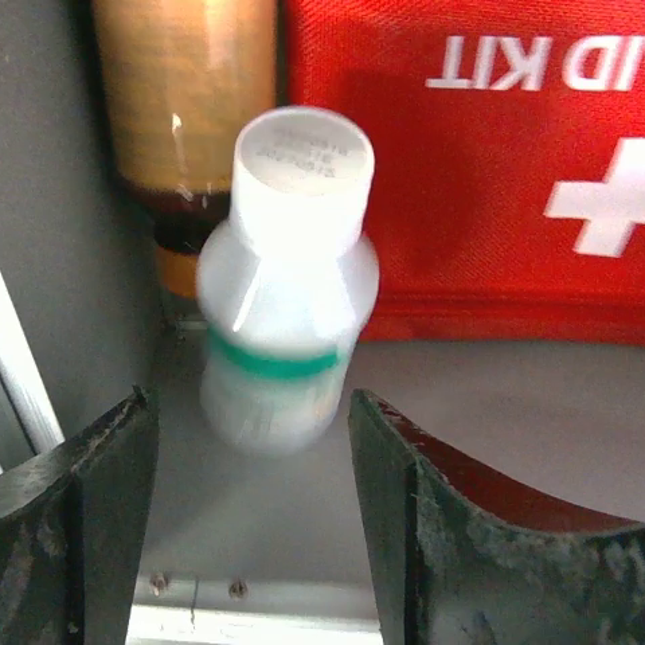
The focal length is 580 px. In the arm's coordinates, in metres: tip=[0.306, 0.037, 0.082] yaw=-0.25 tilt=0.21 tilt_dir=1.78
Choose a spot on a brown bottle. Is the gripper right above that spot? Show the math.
Brown bottle: at (188, 50)
Where the gripper would land: (254, 388)
Gap right in the picture ≈ -0.017 m
Gap up in the picture ≈ 0.074 m
Picture right, in the arm's axes = (cos(yaw), sin(yaw)) = (cos(-0.25), sin(-0.25)) = (0.969, -0.247)
Picture up, in the arm's axes = (-sin(yaw), cos(yaw)) = (0.247, 0.969)
Move = gap right × picture right + gap up × picture up = -0.017 × (0.969, -0.247) + 0.074 × (0.247, 0.969) = (0.002, 0.076) m
Target = tip + move = (0.306, 0.037) + (0.002, 0.076) = (0.308, 0.113) m
Length of the move = √(0.002² + 0.076²) = 0.076 m
Lined up (within 0.02 m)? 0.076 ≥ 0.02, so no
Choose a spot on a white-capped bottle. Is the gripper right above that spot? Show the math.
White-capped bottle: at (286, 261)
Where the gripper would land: (254, 388)
Gap right in the picture ≈ 0.008 m
Gap up in the picture ≈ 0.041 m
Picture right, in the arm's axes = (cos(yaw), sin(yaw)) = (cos(-0.25), sin(-0.25)) = (0.969, -0.247)
Picture up, in the arm's axes = (-sin(yaw), cos(yaw)) = (0.247, 0.969)
Move = gap right × picture right + gap up × picture up = 0.008 × (0.969, -0.247) + 0.041 × (0.247, 0.969) = (0.018, 0.038) m
Target = tip + move = (0.306, 0.037) + (0.018, 0.038) = (0.324, 0.075) m
Length of the move = √(0.018² + 0.038²) = 0.042 m
Lined up (within 0.02 m)? 0.042 ≥ 0.02, so no
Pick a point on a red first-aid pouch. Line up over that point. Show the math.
Red first-aid pouch: at (591, 128)
Where the gripper would land: (254, 388)
Gap right in the picture ≈ 0.083 m
Gap up in the picture ≈ 0.053 m
Picture right, in the arm's axes = (cos(yaw), sin(yaw)) = (cos(-0.25), sin(-0.25)) = (0.969, -0.247)
Picture up, in the arm's axes = (-sin(yaw), cos(yaw)) = (0.247, 0.969)
Move = gap right × picture right + gap up × picture up = 0.083 × (0.969, -0.247) + 0.053 × (0.247, 0.969) = (0.094, 0.031) m
Target = tip + move = (0.306, 0.037) + (0.094, 0.031) = (0.400, 0.068) m
Length of the move = √(0.094² + 0.031²) = 0.099 m
Lined up already (within 0.02 m)? 0.099 ≥ 0.02, so no
